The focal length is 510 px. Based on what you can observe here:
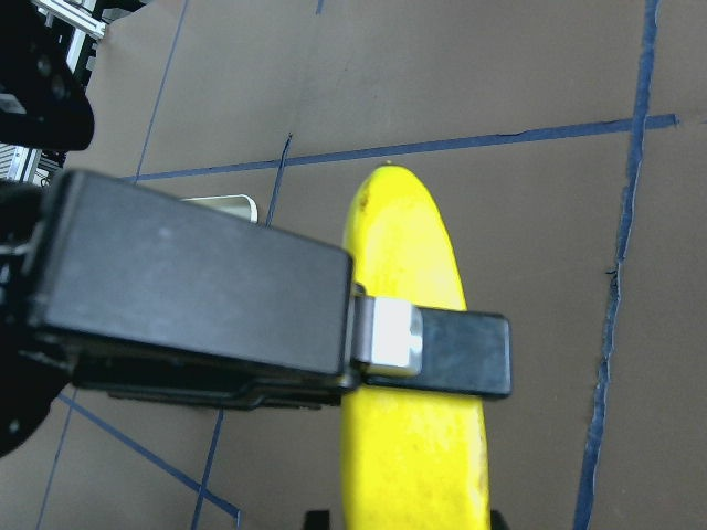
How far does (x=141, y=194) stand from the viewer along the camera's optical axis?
0.091 meters

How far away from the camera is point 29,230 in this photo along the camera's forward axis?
0.315ft

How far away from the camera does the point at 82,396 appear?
0.828 meters

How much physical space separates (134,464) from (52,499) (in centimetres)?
25.0

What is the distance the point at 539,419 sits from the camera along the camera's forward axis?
0.363 metres

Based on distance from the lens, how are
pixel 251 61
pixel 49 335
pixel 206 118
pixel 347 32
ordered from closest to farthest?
1. pixel 49 335
2. pixel 347 32
3. pixel 251 61
4. pixel 206 118

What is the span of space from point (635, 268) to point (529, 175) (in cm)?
11.3

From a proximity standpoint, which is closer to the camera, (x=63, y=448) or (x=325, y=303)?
(x=325, y=303)

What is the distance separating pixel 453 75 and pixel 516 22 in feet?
0.230

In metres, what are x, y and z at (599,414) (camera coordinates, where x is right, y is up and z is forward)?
(0.162, -0.101, 0.339)

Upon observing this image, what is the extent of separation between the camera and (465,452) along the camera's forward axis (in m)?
0.122

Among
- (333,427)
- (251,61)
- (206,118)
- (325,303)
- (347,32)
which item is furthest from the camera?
(206,118)

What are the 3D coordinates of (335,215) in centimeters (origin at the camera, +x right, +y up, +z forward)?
(-2.1, 5.1, 55.1)

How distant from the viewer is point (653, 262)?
1.117ft

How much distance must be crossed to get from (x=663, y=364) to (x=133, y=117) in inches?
38.05

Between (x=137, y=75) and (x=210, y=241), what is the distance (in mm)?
1078

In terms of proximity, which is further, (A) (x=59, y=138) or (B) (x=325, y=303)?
(A) (x=59, y=138)

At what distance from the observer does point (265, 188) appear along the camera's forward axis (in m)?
0.647

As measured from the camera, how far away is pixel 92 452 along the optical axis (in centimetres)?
76.5

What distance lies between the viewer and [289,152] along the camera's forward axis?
2.074 ft

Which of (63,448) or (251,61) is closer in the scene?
(251,61)

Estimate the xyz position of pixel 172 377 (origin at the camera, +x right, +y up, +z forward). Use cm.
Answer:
(-3.8, -2.4, 10.8)

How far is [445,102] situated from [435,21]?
0.100 metres
